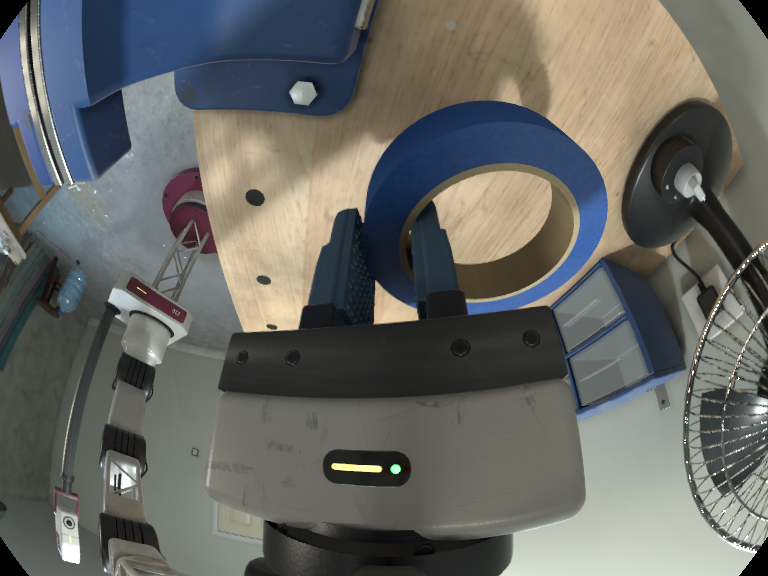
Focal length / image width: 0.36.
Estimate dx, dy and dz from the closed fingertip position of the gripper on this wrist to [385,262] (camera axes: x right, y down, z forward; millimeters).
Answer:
(-3, 14, -9)

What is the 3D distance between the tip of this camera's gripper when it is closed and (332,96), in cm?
10.1

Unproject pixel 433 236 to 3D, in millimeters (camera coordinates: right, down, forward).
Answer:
(17, -18, 94)

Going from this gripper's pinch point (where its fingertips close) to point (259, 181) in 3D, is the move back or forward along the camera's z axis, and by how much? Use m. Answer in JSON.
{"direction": "forward", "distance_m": 0.074}

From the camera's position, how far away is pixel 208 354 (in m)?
2.639

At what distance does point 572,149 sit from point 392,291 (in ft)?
0.334

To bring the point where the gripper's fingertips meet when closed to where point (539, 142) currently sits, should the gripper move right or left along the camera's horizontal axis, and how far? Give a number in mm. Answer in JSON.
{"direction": "right", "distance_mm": 47}

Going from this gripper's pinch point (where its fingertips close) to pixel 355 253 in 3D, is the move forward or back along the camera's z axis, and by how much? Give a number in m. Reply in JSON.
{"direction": "back", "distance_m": 0.024}

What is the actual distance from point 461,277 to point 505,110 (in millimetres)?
93

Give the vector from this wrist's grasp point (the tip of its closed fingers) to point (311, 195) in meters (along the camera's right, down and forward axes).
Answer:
(-0.065, -0.053, 0.090)

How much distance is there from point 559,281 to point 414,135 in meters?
0.105

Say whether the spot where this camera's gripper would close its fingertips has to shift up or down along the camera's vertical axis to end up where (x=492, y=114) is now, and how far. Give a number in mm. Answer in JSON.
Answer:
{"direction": "up", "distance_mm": 30}

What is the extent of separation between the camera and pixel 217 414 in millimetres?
62

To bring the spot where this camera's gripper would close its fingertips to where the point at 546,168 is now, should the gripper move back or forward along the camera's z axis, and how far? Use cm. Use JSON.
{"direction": "back", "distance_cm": 5.1}

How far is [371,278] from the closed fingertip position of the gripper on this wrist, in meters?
0.023

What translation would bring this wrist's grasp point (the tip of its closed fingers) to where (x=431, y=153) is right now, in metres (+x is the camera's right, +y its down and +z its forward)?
(0.011, -0.016, -0.051)

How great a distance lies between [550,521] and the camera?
3.4cm

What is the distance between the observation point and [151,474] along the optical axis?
1.642 m

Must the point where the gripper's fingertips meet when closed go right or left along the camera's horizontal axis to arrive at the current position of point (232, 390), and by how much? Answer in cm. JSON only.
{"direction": "left", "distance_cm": 4.6}

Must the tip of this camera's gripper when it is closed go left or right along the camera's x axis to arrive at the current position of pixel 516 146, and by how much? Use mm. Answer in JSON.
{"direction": "right", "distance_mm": 39}
